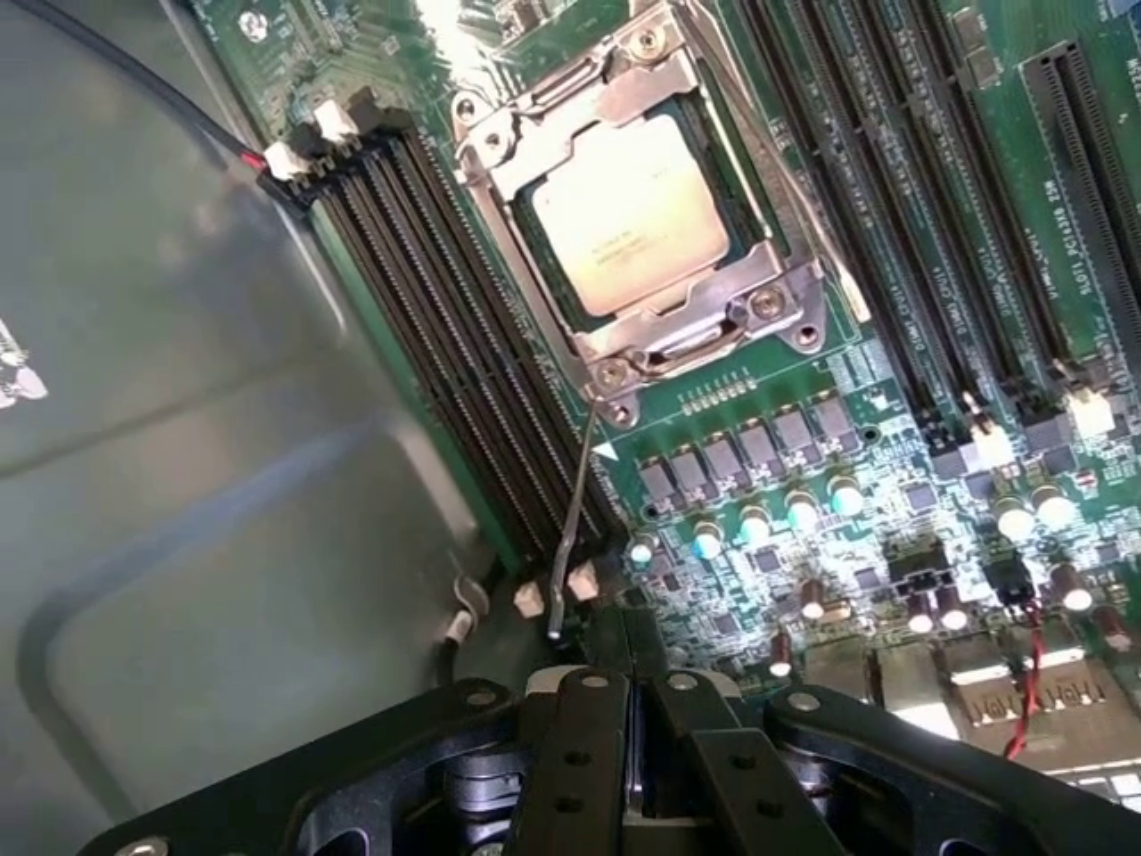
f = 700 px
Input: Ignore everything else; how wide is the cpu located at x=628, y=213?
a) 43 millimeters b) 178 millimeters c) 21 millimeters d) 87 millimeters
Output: a
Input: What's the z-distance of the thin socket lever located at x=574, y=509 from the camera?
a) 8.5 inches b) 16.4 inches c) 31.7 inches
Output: a
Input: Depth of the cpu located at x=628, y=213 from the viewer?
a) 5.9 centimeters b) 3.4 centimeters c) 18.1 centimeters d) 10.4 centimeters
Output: c
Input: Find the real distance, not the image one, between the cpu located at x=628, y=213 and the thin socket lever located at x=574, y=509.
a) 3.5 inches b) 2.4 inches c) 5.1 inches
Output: a
